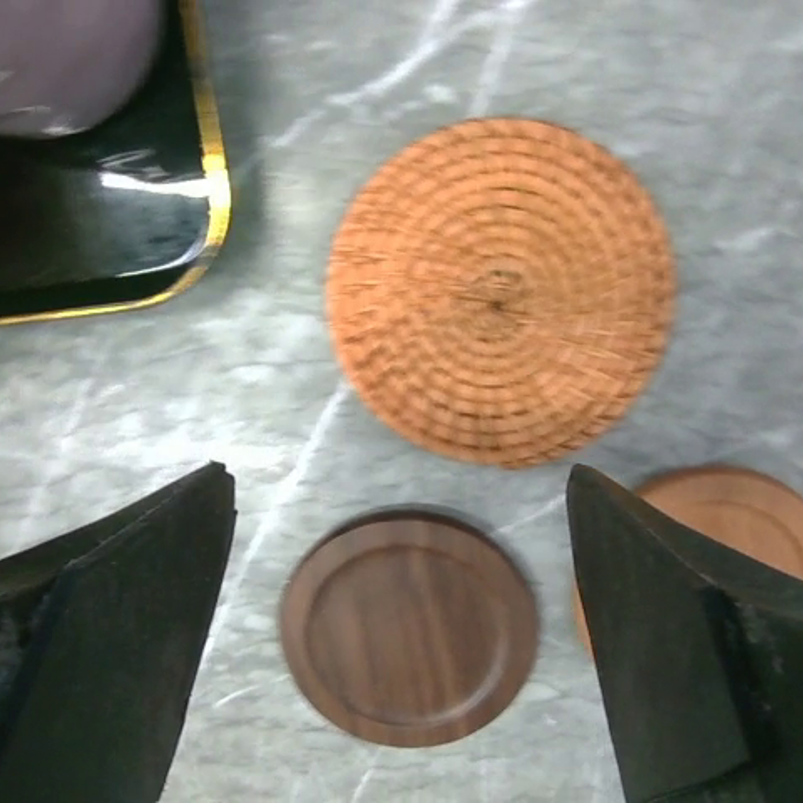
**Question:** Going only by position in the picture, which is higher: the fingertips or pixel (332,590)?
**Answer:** the fingertips

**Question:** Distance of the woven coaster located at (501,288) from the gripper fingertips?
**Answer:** around 8.1 cm

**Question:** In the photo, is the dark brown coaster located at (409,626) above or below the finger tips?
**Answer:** below

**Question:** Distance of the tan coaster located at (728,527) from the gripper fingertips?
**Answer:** around 12.9 cm

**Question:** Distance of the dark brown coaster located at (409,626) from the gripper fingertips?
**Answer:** around 9.8 cm

